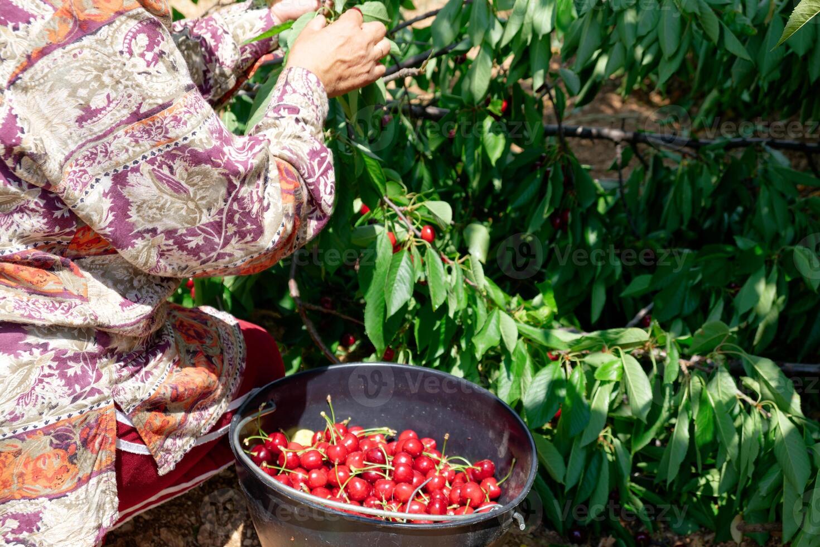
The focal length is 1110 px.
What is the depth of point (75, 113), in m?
0.888
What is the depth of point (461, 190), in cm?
163.8
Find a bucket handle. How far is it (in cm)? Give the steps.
Position in the image: (332, 503)
Edge pixels: (236, 451), (519, 525)
Size in the image = sqrt((519 - 236)^2 + (525 - 451)^2) = 293 px
Real size ≈ 26.4 cm
Depth = focal length * real size / size in the image = 1110 * 26.4 / 293 = 100.0 cm
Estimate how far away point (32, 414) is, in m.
0.951
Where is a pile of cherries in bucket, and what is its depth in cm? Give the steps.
Position in the image: (379, 471)
Edge pixels: (246, 445), (499, 491)
Size in the image = sqrt((499 - 246)^2 + (491 - 445)^2) = 257 px
Real size ≈ 26.5 cm
Depth = focal length * real size / size in the image = 1110 * 26.5 / 257 = 114.5 cm
